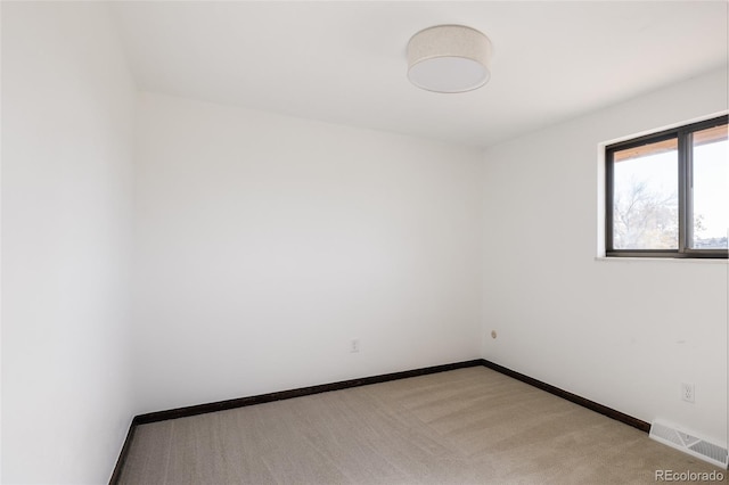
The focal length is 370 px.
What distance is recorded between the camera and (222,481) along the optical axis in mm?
2094

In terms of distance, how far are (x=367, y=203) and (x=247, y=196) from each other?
1.13 m

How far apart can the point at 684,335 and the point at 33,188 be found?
11.6 ft

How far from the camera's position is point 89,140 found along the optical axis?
63.3 inches

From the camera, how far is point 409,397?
10.7 feet

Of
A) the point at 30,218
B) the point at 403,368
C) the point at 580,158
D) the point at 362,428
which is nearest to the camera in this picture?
the point at 30,218

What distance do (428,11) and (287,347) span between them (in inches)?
105

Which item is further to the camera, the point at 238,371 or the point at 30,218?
the point at 238,371

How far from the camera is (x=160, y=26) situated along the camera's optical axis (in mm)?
2004

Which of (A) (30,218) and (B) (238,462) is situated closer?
(A) (30,218)

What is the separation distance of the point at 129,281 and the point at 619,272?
143 inches

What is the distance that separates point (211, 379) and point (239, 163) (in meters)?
1.75

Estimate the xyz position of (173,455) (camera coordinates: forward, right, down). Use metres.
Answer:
(2.33, -1.19, 1.33)

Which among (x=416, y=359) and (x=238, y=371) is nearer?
(x=238, y=371)

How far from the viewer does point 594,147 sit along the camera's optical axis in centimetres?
311

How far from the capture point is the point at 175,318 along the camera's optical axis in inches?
112

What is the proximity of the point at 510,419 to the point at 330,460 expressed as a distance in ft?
4.73

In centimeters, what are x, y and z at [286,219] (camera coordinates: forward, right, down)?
(326, -68, -20)

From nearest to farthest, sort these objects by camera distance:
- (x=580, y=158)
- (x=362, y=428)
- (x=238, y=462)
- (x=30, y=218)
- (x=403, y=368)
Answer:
1. (x=30, y=218)
2. (x=238, y=462)
3. (x=362, y=428)
4. (x=580, y=158)
5. (x=403, y=368)

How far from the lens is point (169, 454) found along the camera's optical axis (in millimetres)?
2338

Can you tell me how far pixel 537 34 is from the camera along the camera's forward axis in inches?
79.8

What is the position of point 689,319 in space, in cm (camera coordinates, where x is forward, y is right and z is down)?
(251, 218, 52)

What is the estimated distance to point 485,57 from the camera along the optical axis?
6.59 feet
